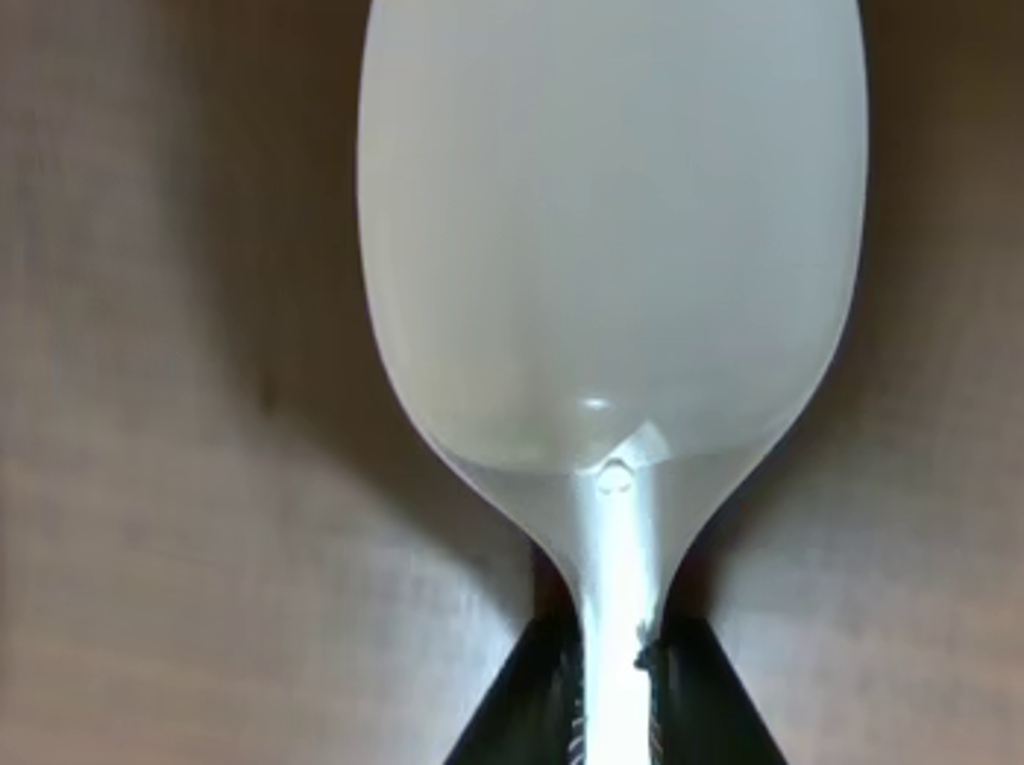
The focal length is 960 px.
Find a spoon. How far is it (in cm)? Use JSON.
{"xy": [614, 109], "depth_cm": 6.7}
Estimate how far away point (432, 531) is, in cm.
8.8
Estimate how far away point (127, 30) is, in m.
0.066
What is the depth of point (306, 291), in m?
0.075
